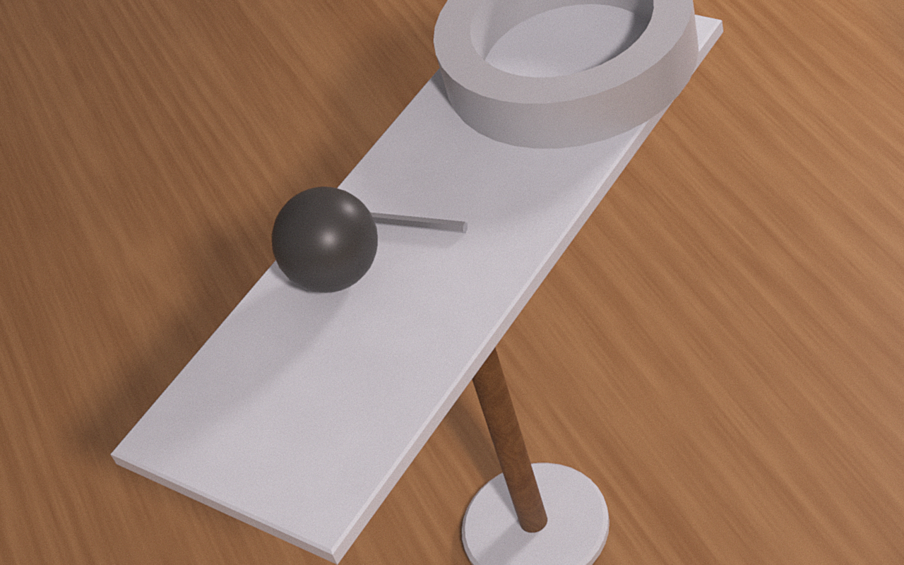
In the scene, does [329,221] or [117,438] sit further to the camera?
[117,438]

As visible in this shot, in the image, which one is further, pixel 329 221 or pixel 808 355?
pixel 808 355

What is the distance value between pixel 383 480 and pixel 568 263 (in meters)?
0.370

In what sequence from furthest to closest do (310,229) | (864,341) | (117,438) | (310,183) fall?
(310,183), (117,438), (864,341), (310,229)

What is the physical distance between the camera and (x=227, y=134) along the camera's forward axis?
3.395 feet

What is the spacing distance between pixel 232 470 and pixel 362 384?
0.180 feet

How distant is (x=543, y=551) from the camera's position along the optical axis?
0.755 meters

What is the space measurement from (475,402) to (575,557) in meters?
0.119

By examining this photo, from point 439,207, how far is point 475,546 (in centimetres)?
21.0

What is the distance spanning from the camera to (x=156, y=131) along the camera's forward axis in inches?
41.46

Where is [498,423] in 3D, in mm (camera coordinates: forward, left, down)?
(702, -21, 62)

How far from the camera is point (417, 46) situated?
1054 mm

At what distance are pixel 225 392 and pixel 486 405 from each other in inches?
5.85

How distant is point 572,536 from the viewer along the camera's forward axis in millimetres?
757

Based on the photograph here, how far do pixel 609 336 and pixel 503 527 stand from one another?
0.132m

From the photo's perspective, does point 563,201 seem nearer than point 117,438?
Yes

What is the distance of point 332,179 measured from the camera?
98.2cm

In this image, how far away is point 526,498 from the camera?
0.743m

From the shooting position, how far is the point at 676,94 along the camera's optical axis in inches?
25.09

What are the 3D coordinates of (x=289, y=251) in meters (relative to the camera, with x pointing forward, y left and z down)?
(0.581, 0.059, -0.011)

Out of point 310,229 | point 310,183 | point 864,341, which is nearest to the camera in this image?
point 310,229

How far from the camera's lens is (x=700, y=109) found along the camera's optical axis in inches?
37.47

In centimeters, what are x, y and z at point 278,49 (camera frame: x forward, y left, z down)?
(108.6, 11.8, -15.9)
